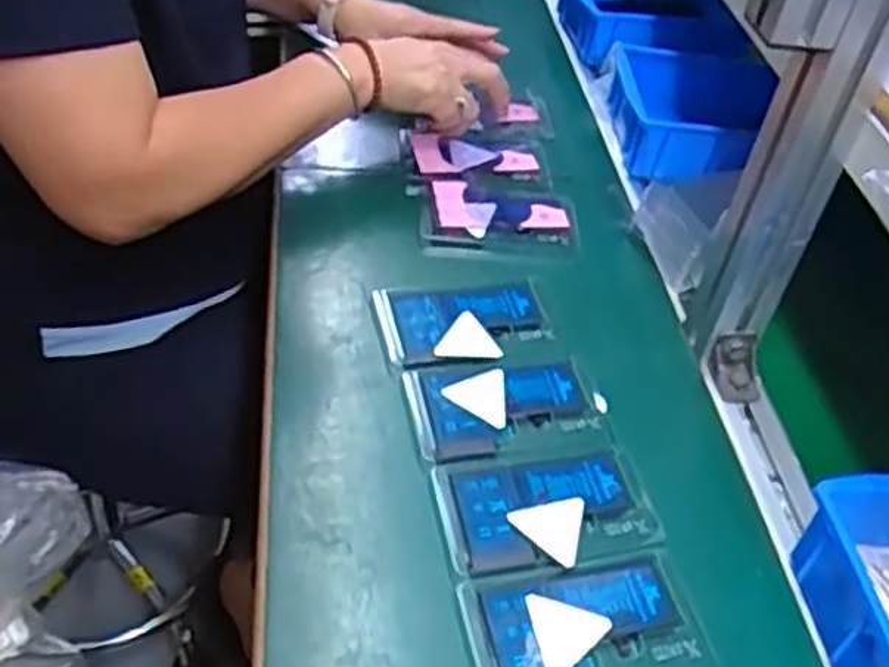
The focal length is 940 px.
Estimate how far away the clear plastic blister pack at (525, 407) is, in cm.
60.4
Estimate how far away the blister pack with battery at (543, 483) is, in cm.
54.9
